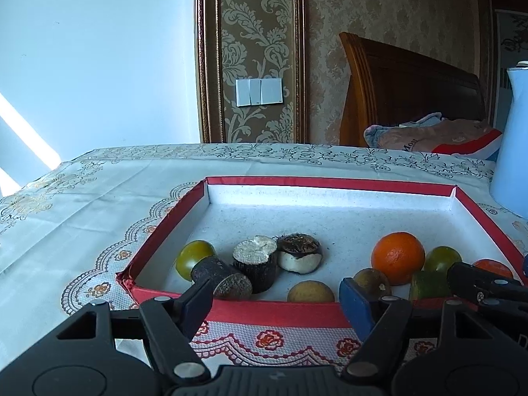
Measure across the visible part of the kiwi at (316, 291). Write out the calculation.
Physical span ≈ 2.8 cm
Endpoints: (289, 291), (332, 291)
Span in pixels = 332 - 289 = 43 px
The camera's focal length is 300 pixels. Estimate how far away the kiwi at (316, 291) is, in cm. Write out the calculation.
Distance from the camera = focal length * physical span / span in pixels = 300 * 2.8 / 43 = 19.5 cm
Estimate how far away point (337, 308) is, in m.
0.167
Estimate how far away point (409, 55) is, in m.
1.316
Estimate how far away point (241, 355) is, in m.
0.170
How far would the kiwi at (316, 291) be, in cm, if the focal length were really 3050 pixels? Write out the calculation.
Distance from the camera = focal length * physical span / span in pixels = 3050 * 2.8 / 43 = 198.6 cm
